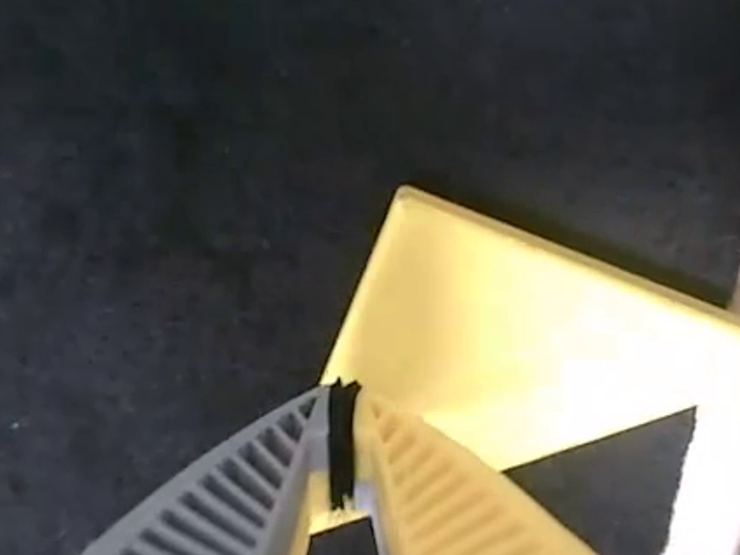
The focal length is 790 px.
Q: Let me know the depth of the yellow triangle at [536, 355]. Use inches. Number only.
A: 5.1
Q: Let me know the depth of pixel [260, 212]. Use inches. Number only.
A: 4.9
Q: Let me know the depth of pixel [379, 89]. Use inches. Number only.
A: 4.6
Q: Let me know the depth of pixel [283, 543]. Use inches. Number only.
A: 4.0
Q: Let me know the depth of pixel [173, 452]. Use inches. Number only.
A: 5.5
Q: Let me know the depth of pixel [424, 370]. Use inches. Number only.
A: 5.2
